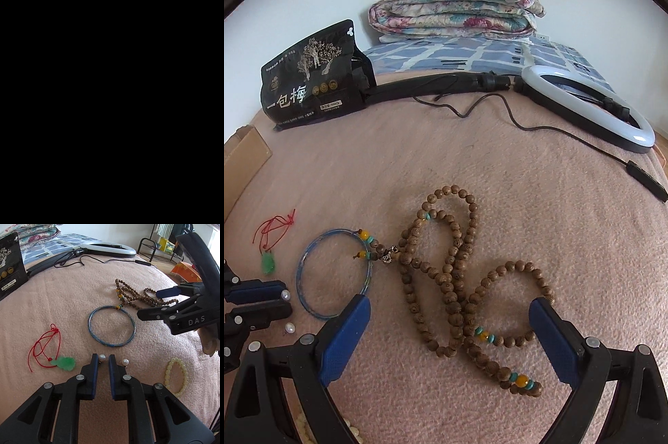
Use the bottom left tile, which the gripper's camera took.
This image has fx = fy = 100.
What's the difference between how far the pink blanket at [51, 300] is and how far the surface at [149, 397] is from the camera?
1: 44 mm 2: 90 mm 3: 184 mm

2

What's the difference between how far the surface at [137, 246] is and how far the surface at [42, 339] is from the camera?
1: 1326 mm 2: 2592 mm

1

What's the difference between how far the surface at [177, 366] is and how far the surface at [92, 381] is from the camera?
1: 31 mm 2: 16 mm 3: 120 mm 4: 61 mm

4

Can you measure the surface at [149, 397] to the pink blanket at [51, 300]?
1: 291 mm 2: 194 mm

2

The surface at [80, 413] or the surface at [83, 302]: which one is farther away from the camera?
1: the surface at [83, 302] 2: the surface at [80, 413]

1

